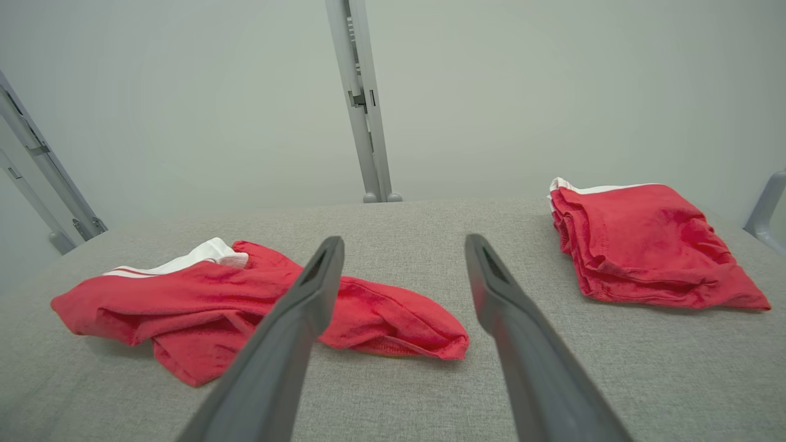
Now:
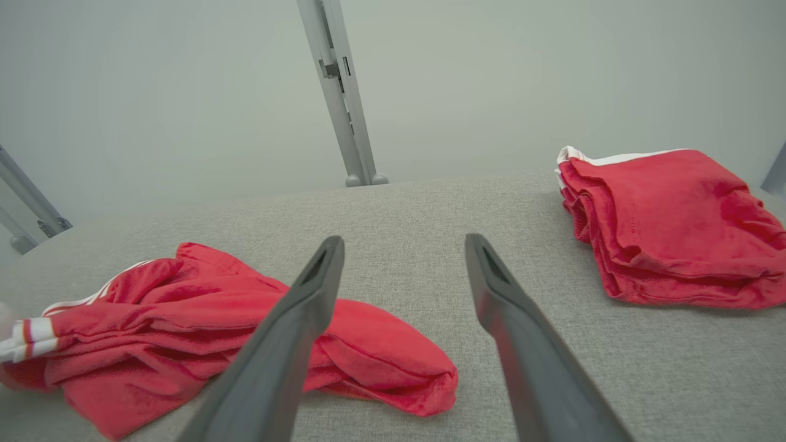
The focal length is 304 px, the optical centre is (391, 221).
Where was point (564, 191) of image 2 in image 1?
[554, 214]
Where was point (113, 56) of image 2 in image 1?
[166, 76]
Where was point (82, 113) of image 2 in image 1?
[129, 124]
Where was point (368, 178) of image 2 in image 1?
[384, 196]
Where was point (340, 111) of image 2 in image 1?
[363, 133]
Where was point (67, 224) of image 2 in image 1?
[101, 224]
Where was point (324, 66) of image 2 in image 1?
[352, 96]
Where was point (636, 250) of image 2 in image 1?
[602, 258]
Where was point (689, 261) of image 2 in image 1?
[645, 270]
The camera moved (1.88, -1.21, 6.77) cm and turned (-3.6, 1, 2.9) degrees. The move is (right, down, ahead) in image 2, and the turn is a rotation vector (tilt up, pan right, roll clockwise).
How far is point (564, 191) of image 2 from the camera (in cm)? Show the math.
In image 1: (554, 214)
Lens distortion: small
Without the rotation = (554, 214) rotated by (3.6, -1, -2.9) degrees = (547, 187)
Parallax in x = 547 - 564 = -17 px
Pixels from centre = 547 - 391 = 156 px
Depth = (focal length * move right - pixels from centre * move ahead) / parallax = (304 * 1.88 - 156 * 6.77) / (-17) = (571.52 - 1056.12) / (-17) = -484.6 / (-17) = 28.5 cm
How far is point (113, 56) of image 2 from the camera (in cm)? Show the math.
In image 1: (166, 76)
Lens distortion: too large to triangulate
Depth by eye ≈ 64.7 cm
